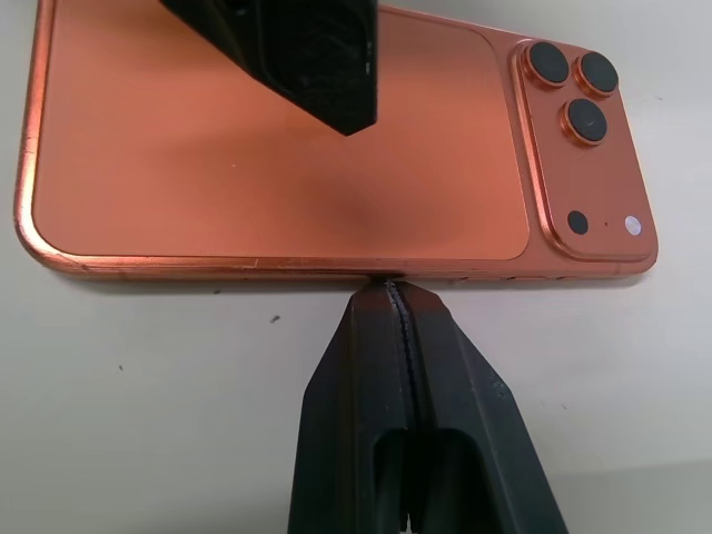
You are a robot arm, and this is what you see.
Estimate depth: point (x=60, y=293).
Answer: Looking through the camera, point (x=60, y=293) is about 86 millimeters away.
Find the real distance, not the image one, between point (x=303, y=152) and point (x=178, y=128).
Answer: A straight line from point (x=303, y=152) to point (x=178, y=128) would be 25 millimeters long.
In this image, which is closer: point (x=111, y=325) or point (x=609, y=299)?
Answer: The nearer to the camera, of point (x=111, y=325) and point (x=609, y=299), is point (x=111, y=325).
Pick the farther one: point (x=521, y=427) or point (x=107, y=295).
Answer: Of point (x=521, y=427) and point (x=107, y=295), the more remote from the camera is point (x=107, y=295).
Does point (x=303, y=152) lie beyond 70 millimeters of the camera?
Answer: Yes.
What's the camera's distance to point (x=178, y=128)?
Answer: From where the picture was taken, point (x=178, y=128) is about 86 millimeters away.
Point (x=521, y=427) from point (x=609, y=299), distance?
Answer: distance from point (x=521, y=427) to point (x=609, y=299) is roughly 84 millimeters
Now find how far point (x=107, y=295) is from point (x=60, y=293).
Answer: The real-world distance between point (x=60, y=293) and point (x=107, y=295) is approximately 9 millimeters.
